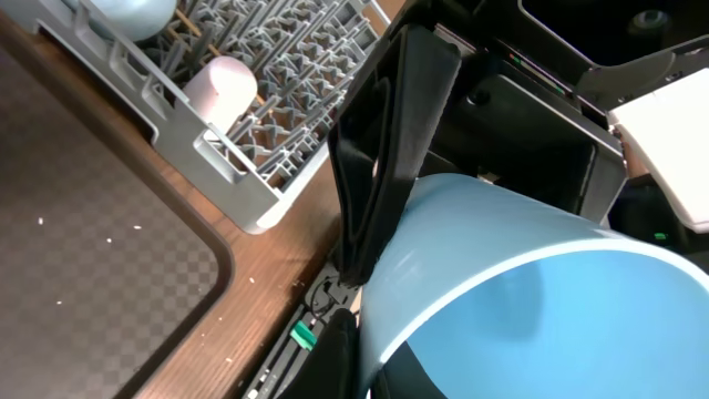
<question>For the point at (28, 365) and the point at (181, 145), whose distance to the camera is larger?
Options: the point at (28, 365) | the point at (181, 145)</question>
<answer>the point at (181, 145)</answer>
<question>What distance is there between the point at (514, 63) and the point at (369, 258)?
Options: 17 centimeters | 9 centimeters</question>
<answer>9 centimeters</answer>
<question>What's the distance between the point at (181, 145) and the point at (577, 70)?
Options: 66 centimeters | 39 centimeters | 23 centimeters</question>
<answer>39 centimeters</answer>
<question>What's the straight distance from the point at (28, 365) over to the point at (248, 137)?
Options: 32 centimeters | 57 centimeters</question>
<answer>32 centimeters</answer>
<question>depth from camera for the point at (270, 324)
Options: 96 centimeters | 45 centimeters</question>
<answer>45 centimeters</answer>
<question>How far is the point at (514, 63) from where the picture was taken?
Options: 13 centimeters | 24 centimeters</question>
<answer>13 centimeters</answer>
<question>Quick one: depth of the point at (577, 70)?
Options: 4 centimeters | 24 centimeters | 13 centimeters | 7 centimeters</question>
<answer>13 centimeters</answer>
